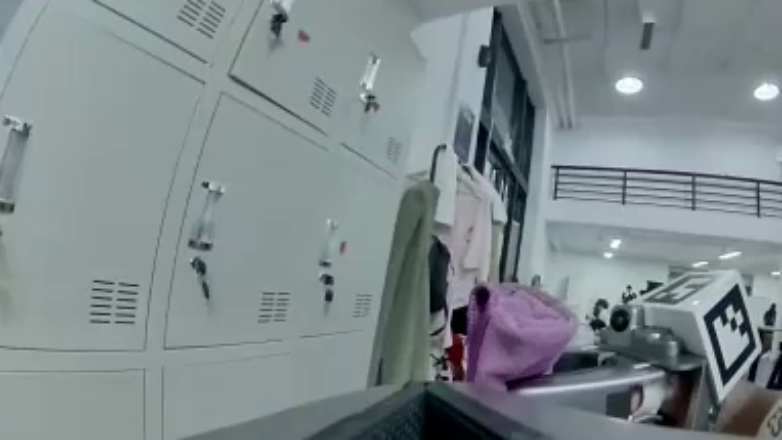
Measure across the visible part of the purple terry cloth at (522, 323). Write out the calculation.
Real size ≈ 5.2 cm
Edge pixels: (522, 285), (522, 377)
Size in the image = 377 - 285 = 92 px
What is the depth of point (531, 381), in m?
0.163
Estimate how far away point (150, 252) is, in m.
0.367
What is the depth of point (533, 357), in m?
0.155
